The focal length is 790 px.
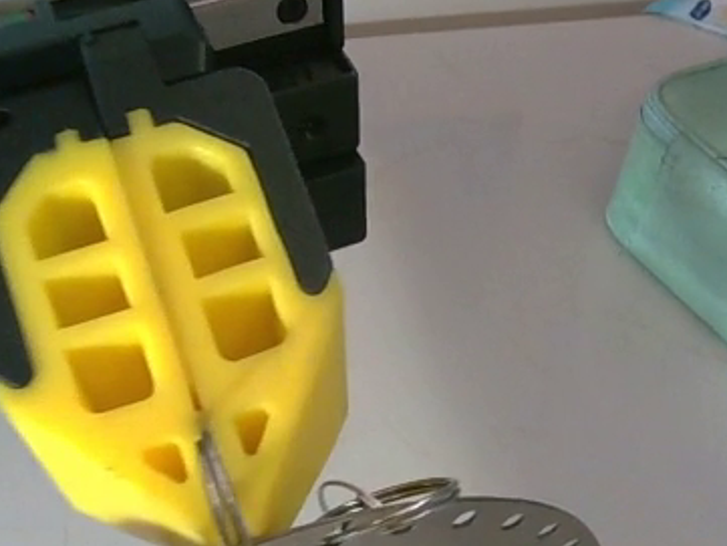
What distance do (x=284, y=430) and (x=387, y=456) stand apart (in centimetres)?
28.6

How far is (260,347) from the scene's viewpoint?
0.117 meters

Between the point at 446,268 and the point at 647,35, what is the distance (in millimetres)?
370

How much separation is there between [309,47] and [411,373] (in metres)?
0.283

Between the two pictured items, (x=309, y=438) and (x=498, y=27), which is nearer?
(x=309, y=438)

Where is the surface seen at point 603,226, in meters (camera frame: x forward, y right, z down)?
(0.521, 0.153, -0.029)

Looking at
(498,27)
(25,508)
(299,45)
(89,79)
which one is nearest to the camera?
(89,79)

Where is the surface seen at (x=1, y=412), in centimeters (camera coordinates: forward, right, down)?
(38.9, -18.5, 7.1)

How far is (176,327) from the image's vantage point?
0.356 ft

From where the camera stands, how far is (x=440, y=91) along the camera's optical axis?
639mm

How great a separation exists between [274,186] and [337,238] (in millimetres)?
58

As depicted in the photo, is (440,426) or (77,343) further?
(440,426)

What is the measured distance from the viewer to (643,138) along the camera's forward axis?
0.467 metres

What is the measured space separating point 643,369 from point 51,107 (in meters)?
0.373

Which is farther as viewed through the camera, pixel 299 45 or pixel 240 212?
pixel 299 45

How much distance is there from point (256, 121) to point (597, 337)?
0.359 meters

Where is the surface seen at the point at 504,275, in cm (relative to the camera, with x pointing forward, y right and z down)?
(48.2, 8.4, 0.2)

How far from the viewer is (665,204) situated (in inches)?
18.00

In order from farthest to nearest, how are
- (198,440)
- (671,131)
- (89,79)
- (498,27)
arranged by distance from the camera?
(498,27)
(671,131)
(89,79)
(198,440)

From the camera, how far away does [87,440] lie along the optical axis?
0.329 feet

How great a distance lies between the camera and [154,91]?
0.407 feet

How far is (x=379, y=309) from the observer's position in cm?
45.6

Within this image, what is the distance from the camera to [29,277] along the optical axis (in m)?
0.108
